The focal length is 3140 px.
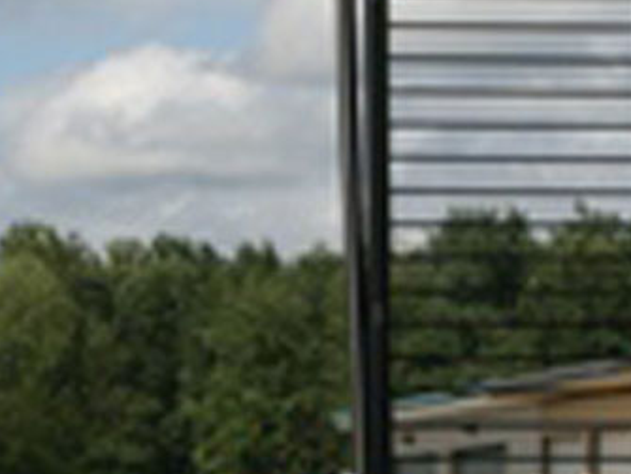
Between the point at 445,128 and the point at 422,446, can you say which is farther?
the point at 422,446

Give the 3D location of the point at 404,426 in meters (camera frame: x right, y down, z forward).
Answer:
(0.37, 0.79, 13.07)

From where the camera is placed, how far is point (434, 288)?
39.8ft

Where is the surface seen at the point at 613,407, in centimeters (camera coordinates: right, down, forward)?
(402, 231, 4278)

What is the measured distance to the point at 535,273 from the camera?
12760 mm

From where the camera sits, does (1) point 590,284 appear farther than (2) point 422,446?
No

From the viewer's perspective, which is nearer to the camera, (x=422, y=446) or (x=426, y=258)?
(x=426, y=258)

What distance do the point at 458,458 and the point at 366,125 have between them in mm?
1814

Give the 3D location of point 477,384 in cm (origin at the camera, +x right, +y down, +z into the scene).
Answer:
(72, 66, 1398)

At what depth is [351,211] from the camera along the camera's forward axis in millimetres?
12141

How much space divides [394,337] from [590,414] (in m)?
30.4

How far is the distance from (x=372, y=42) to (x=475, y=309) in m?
1.75

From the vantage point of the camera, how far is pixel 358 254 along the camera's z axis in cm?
1203

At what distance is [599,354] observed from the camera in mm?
13880

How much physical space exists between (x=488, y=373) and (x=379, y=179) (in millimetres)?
1232

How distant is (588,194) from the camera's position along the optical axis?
1234cm

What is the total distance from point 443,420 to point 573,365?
63 centimetres

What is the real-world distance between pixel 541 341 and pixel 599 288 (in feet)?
4.75

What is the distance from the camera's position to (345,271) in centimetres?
1234

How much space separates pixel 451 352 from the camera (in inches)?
507

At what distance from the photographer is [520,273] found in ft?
40.7
